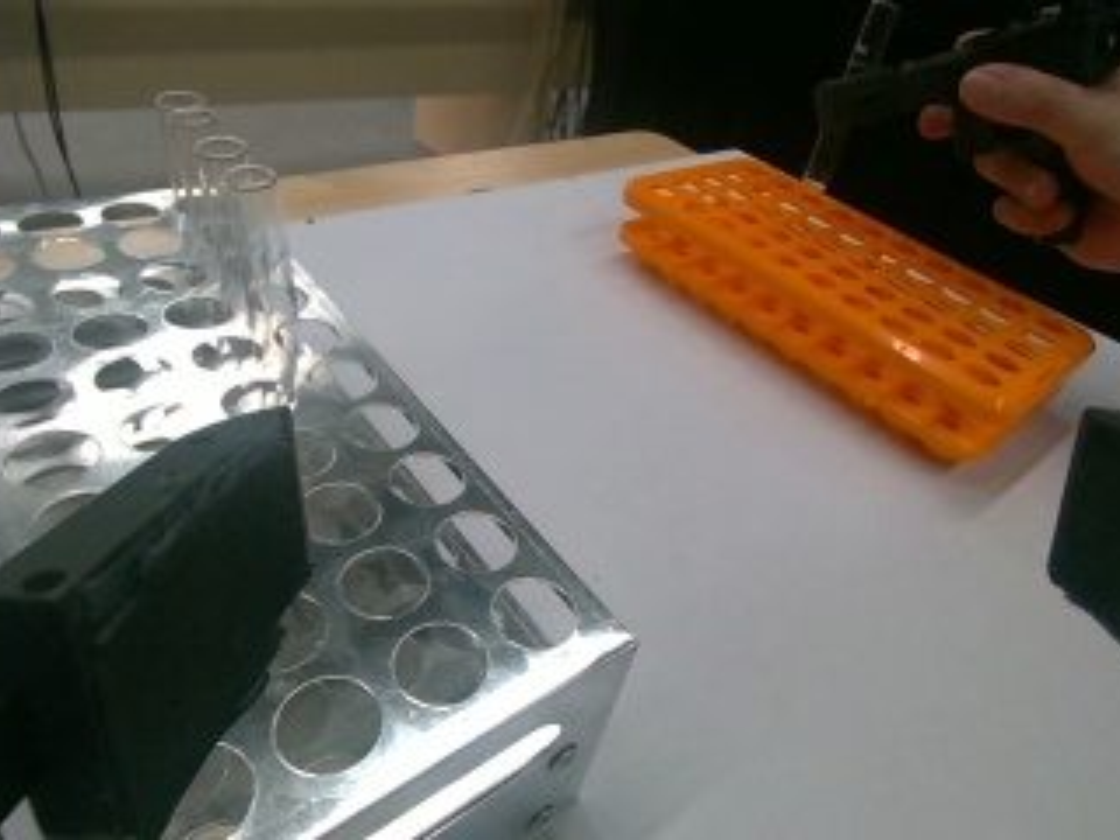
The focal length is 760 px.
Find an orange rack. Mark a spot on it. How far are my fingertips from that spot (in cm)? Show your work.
Where the fingertips would meet: pixel (666, 433), depth ≈ 11.2 cm
Orange rack: pixel (939, 351), depth ≈ 35.6 cm
Ahead = object depth − fingertip depth = 35.6 − 11.2 = 24.4 cm
Right of the fingertips ≈ 15.0 cm
Down from the fingertips ≈ -3.4 cm
Distance = √(ahead² + right² + down²) = √(24.4² + 15.0² + (-3.4)²) = 28.8 cm
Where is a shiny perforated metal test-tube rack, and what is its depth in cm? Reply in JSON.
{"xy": [421, 729], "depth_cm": 14.1}
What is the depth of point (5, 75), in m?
1.224
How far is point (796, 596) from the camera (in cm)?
28.3
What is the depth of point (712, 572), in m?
0.284
